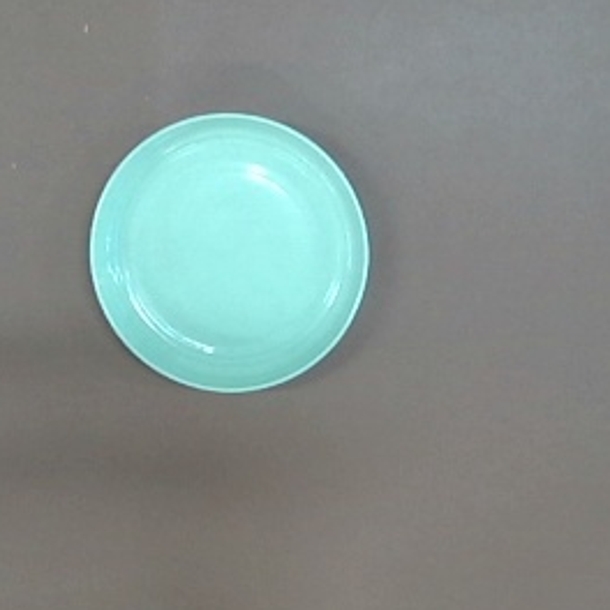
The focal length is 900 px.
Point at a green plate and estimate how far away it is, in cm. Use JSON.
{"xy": [229, 253], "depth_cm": 65.7}
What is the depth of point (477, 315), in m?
0.664
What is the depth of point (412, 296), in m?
0.663
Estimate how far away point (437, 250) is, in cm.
65.6
